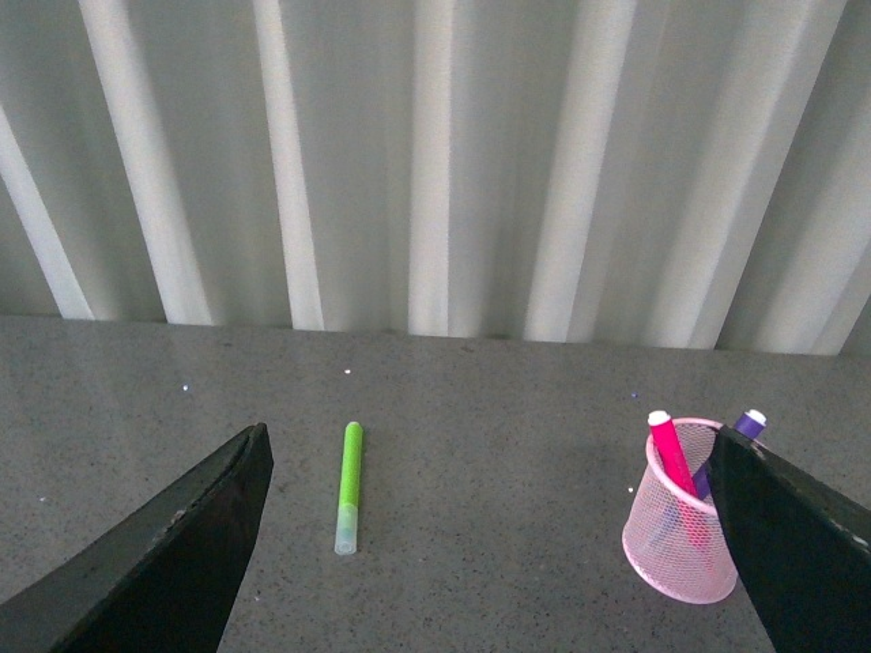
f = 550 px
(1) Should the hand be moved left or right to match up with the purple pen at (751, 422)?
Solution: Right.
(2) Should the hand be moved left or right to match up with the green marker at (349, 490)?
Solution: Left.
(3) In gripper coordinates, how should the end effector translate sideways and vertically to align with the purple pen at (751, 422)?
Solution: 209 millimeters right and 168 millimeters down.
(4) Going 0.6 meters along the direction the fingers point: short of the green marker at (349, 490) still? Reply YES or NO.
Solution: NO.
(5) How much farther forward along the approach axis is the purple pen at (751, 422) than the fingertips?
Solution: Approx. 212 millimeters.
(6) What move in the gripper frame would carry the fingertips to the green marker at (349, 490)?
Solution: 79 millimeters left, 262 millimeters down and 243 millimeters forward.
